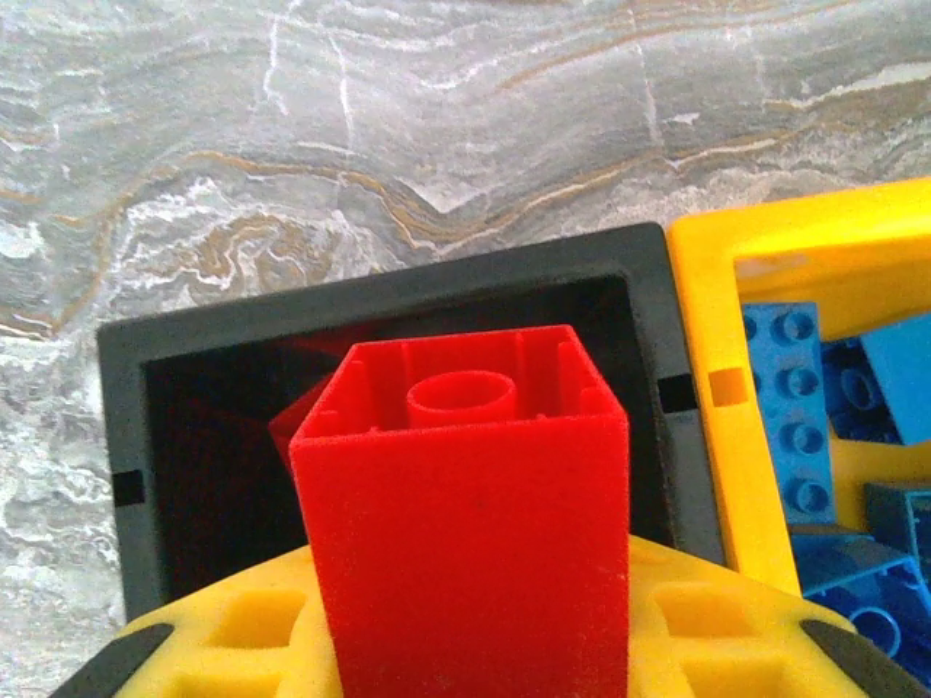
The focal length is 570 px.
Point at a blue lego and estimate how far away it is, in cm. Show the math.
Pixel: (783, 345)
Endpoints: (779, 304), (800, 522)
Size in pixels = √((800 − 779)² + (522 − 304)²) = 219 px
Real size ≈ 6.3 cm
Distance = focal length × real size / size in pixels = 570 × 6.3 / 219 = 16.4 cm
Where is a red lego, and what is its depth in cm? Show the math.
Pixel: (460, 458)
Endpoints: (303, 511), (627, 511)
Size in pixels = 627 − 303 = 324 px
Real size ≈ 2.8 cm
Distance = focal length × real size / size in pixels = 570 × 2.8 / 324 = 4.9 cm
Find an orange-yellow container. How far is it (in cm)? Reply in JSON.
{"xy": [848, 250], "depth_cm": 12.1}
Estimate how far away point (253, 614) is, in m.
0.065
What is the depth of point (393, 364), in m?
0.078
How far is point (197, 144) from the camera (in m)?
0.205
